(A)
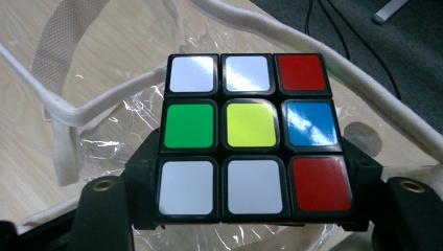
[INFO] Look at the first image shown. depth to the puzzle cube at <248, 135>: 7.5cm.
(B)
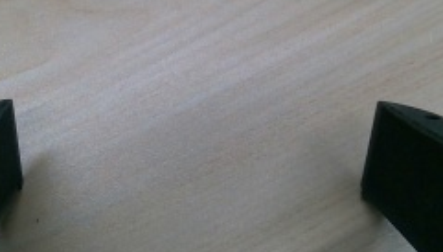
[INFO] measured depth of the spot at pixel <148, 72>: 11.6cm.
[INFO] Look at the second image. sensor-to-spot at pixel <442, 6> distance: 14.1cm.
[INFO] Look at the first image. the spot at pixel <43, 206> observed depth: 23.0cm.
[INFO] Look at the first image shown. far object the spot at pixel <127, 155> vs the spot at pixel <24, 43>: The spot at pixel <24, 43>.
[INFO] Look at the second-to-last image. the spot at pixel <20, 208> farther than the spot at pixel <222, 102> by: 14.5cm.
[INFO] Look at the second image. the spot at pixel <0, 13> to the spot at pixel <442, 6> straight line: 14.4cm.
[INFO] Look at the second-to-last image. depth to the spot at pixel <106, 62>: 29.8cm.
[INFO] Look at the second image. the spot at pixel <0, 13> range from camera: 11.6cm.
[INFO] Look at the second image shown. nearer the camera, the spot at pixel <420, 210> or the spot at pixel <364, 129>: The spot at pixel <420, 210>.
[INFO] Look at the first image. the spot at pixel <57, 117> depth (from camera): 10.3cm.
